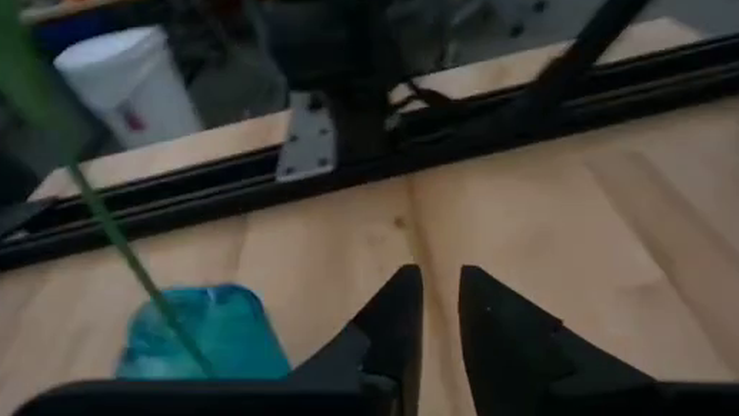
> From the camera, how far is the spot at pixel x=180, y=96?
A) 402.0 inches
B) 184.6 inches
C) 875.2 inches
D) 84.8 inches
D
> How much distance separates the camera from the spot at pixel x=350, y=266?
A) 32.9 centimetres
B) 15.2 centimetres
A
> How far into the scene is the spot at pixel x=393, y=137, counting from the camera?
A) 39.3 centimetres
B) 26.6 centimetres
A
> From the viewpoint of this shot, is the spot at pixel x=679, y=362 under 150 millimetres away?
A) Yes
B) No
B
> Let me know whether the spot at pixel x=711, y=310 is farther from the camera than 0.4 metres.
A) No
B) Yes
A
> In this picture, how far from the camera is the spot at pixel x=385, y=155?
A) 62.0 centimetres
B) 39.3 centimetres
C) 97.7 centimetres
B
